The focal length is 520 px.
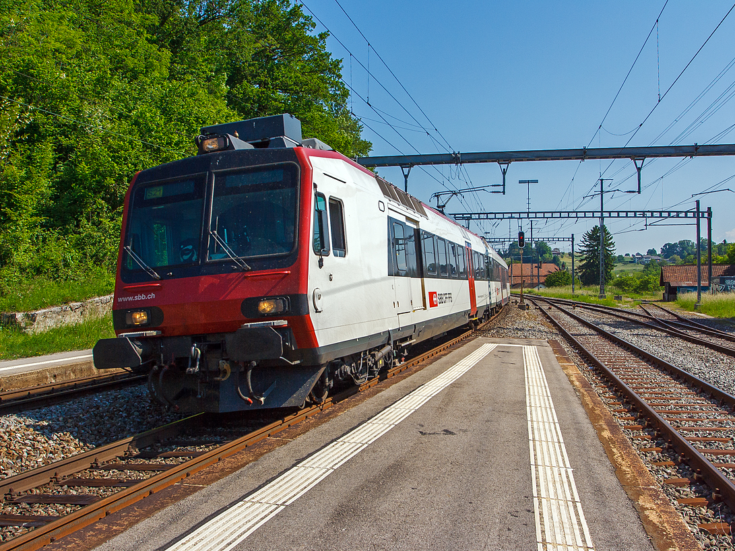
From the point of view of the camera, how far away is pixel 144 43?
26.2 meters

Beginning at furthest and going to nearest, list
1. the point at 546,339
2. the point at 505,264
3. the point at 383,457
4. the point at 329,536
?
the point at 505,264
the point at 546,339
the point at 383,457
the point at 329,536

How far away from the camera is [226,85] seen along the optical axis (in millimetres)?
28479

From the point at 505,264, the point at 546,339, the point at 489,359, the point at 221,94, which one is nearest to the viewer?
the point at 489,359

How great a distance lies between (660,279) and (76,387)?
247 ft

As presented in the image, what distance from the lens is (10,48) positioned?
65.5 feet

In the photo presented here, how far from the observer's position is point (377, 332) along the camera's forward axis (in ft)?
24.0

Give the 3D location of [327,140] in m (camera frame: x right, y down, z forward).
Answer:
(-2.34, -7.82, 29.98)

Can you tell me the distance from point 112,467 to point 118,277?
2304 mm

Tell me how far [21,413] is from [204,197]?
145 inches

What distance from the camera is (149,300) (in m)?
5.94

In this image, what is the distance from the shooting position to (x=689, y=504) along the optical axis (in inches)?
169

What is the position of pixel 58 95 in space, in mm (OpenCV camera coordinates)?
(-11664, -6814, 19694)

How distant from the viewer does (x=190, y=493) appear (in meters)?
4.29

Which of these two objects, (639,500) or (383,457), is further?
(383,457)

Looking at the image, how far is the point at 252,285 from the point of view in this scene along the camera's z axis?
558 centimetres

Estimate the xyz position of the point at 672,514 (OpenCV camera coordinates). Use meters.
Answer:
(2.35, 1.84, 3.96)

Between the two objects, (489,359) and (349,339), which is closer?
(349,339)

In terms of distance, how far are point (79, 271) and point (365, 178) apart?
14440 millimetres

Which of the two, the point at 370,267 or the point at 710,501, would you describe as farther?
the point at 370,267

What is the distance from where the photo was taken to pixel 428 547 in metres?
3.40

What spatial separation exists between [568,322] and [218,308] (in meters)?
22.0

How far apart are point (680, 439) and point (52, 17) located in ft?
92.9
